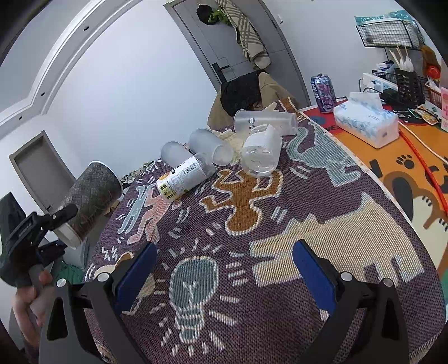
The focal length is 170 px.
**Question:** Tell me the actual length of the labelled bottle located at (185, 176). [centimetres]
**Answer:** Somewhere around 11.6 centimetres.

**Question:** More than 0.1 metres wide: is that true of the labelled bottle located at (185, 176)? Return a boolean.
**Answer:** False

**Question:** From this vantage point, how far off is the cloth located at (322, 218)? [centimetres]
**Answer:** 18.7 centimetres, roughly.

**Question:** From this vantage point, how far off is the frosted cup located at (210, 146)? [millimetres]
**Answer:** 403 millimetres from the camera.

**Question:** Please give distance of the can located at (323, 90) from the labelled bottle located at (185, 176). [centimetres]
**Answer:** Close to 43.5 centimetres.

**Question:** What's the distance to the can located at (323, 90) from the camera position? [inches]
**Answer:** I'd estimate 13.9 inches.

